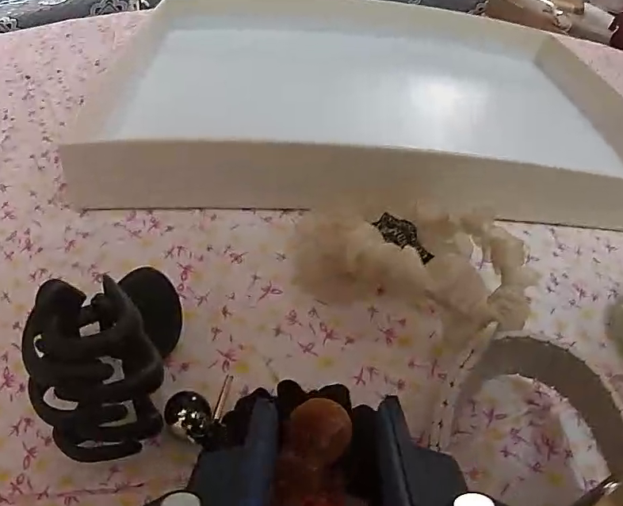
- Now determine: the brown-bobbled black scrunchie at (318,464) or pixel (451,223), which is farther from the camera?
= pixel (451,223)
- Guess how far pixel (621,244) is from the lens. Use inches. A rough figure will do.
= 9
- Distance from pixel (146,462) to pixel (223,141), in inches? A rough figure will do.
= 5
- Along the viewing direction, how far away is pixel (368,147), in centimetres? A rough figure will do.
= 19
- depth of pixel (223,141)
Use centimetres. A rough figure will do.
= 18
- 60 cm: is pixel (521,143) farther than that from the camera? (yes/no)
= No
